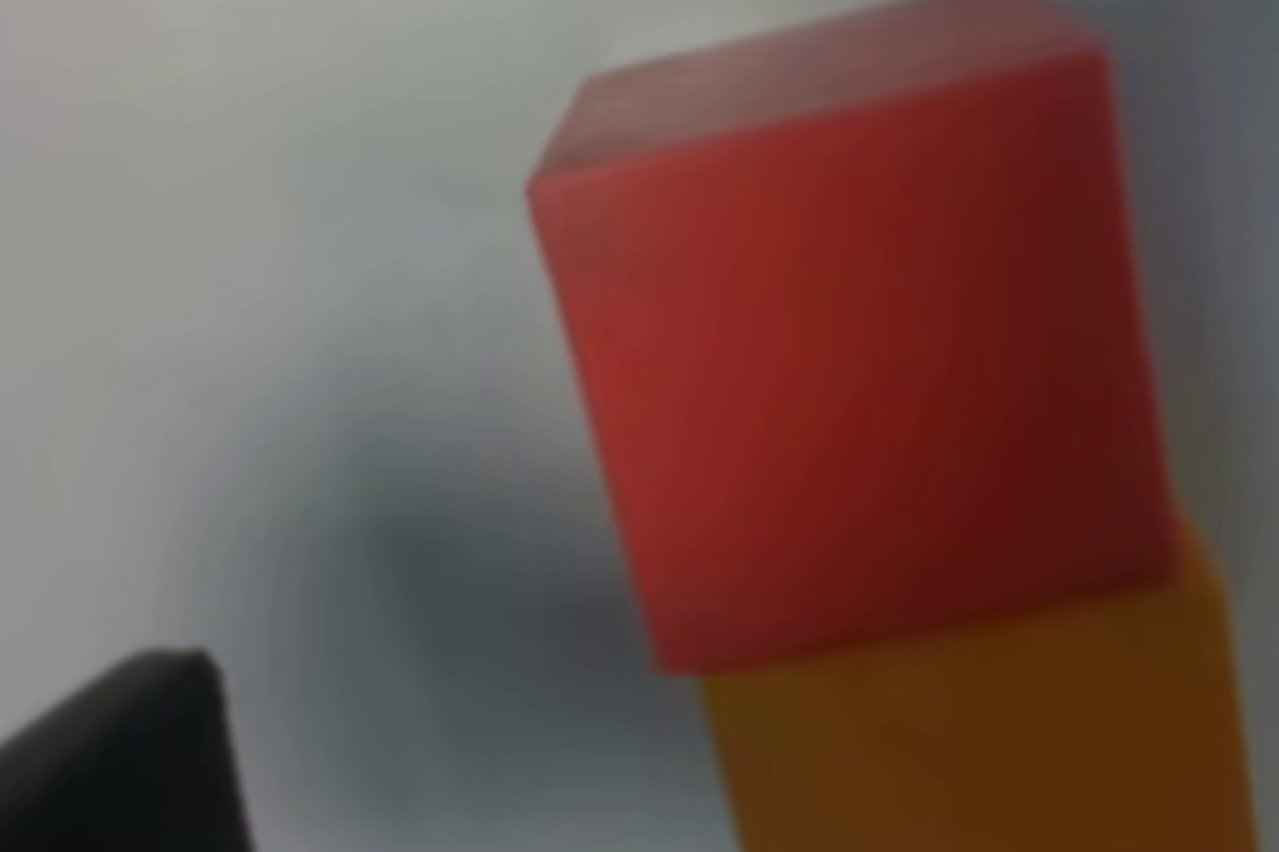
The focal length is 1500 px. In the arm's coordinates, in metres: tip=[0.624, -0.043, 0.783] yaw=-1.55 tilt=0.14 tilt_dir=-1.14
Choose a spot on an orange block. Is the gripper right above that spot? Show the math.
Orange block: pixel (1035, 765)
Going straight down, the gripper lands at: (847, 713)
Gap right in the image ≈ 0.015 m
Gap up in the image ≈ -0.003 m
Image right, in the arm's axes = (cos(yaw), sin(yaw)) = (cos(-1.55), sin(-1.55)) = (0.021, -1.000)
Image up, in the arm's axes = (-sin(yaw), cos(yaw)) = (1.000, 0.021)
Move = gap right · image right + gap up · image up = 0.015 · (0.021, -1.000) + (-0.003) · (1.000, 0.021) = (-0.003, -0.015) m
New position = tip + move = (0.624, -0.043) + (-0.003, -0.015) = (0.621, -0.058) m
Length of the move = √((-0.003)² + (-0.015)²) = 0.015 m
Lined up (within 0.02 m)? 0.015 < 0.02, so yes
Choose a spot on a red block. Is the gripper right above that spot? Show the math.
Red block: pixel (835, 241)
Going straight down, the gripper lands at: (847, 713)
Gap right in the image ≈ -0.001 m
Gap up in the image ≈ 0.040 m
Image right, in the arm's axes = (cos(yaw), sin(yaw)) = (cos(-1.55), sin(-1.55)) = (0.021, -1.000)
Image up, in the arm's axes = (-sin(yaw), cos(yaw)) = (1.000, 0.021)
Move = gap right · image right + gap up · image up = -0.001 · (0.021, -1.000) + 0.040 · (1.000, 0.021) = (0.040, 0.002) m
New position = tip + move = (0.624, -0.043) + (0.040, 0.002) = (0.664, -0.041) m
Length of the move = √(0.040² + 0.002²) = 0.040 m
Lined up (within 0.02 m)? 0.040 ≥ 0.02, so no
